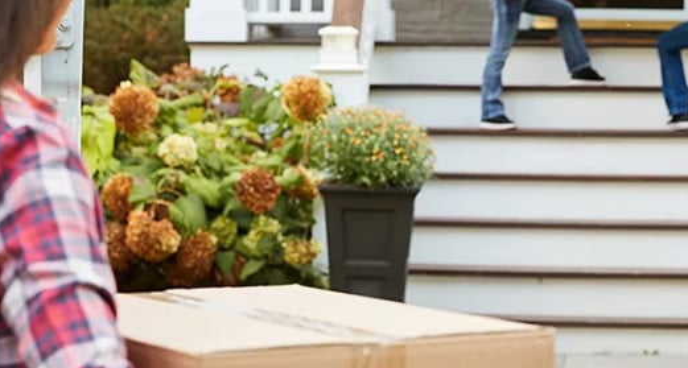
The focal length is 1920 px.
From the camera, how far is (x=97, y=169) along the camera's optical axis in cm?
833

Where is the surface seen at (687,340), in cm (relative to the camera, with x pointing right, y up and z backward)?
(157, -72, -873)

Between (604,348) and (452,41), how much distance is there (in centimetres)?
260

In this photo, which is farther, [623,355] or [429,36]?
[429,36]

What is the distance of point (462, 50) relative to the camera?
10.4m

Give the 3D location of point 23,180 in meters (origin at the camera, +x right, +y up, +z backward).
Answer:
(-0.30, 0.00, -1.82)

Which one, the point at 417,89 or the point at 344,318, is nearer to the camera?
the point at 344,318

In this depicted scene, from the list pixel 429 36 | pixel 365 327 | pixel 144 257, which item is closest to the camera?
pixel 365 327

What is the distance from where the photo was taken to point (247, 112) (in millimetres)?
9370

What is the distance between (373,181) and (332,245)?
1.21ft

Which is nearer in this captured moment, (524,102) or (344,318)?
(344,318)

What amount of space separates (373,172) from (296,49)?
2.02 metres

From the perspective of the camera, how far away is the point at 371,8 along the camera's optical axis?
33.9 feet

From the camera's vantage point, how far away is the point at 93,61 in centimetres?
1456

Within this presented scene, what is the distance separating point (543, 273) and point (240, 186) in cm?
160

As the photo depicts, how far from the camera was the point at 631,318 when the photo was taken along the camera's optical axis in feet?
29.0

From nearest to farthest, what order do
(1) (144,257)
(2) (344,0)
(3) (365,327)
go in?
(3) (365,327) < (1) (144,257) < (2) (344,0)

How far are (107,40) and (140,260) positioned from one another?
6657 mm

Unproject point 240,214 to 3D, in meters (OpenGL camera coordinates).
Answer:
(-0.45, -0.13, -8.43)

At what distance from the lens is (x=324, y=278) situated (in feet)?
28.5

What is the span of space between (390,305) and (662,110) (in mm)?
7885

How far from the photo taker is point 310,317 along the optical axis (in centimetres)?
216

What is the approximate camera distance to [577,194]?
937 centimetres
